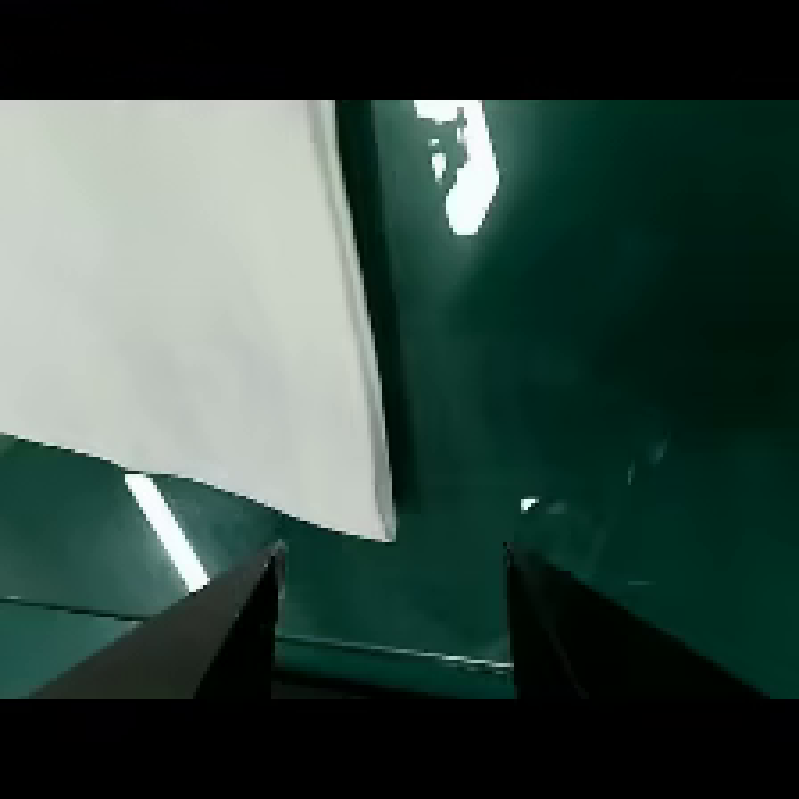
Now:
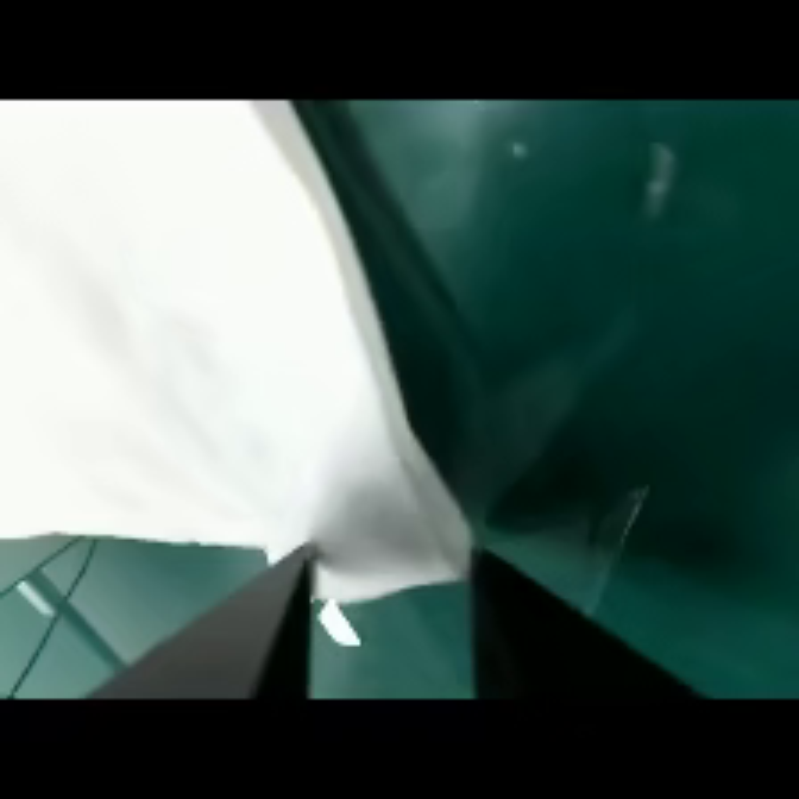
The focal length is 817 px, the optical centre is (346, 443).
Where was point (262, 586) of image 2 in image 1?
on the gripper
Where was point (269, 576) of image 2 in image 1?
on the gripper
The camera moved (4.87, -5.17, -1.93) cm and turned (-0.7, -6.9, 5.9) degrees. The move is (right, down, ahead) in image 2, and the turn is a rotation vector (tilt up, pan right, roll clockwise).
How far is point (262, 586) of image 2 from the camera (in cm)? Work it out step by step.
Same point in image 1: it moves with the camera, so can't triangulate
Estimated depth ≈ 14.2 cm
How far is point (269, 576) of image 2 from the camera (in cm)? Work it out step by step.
Same point in image 1: it moves with the camera, so can't triangulate
Estimated depth ≈ 14.8 cm
